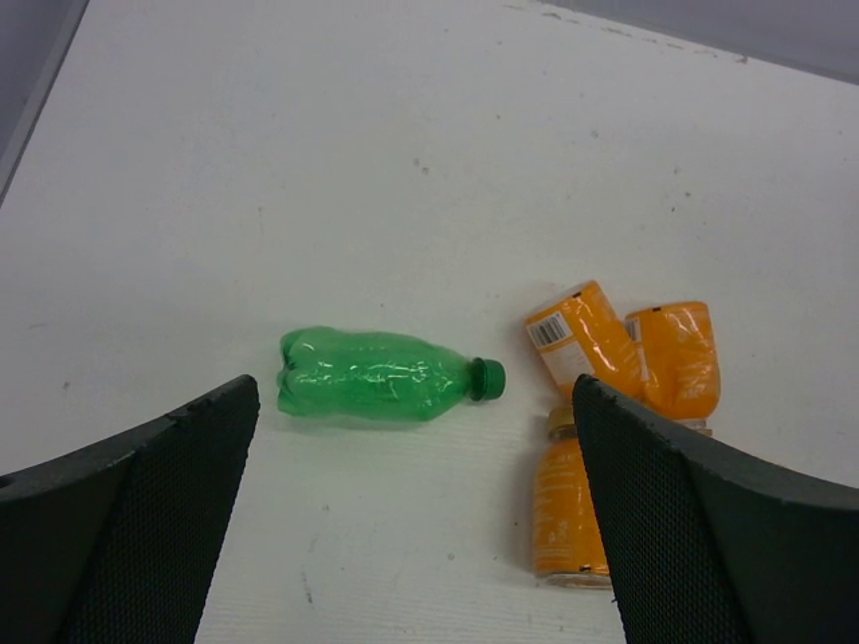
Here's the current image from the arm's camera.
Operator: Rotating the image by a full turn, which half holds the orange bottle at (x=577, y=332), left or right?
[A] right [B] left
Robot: A
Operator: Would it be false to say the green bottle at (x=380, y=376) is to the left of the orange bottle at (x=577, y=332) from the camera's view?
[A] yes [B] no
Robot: B
